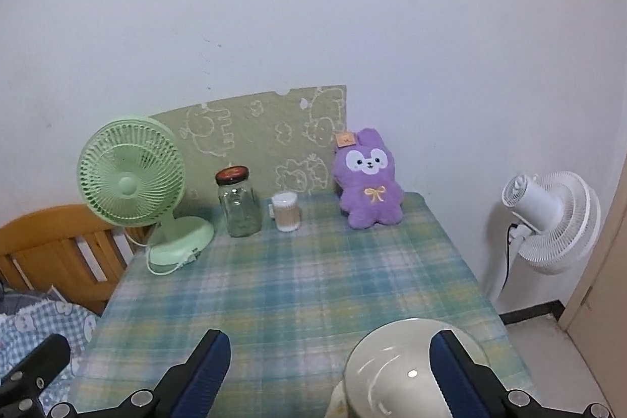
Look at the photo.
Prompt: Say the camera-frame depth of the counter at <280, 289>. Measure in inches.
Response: 20.7 in.

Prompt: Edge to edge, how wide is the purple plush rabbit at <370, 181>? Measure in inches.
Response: 5.0 in.

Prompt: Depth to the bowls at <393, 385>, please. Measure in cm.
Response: 23.6 cm.

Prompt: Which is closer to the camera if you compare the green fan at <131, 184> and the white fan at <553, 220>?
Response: The green fan.

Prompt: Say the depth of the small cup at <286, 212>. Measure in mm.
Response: 638 mm.

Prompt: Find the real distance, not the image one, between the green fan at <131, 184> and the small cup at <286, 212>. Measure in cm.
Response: 31.5 cm.

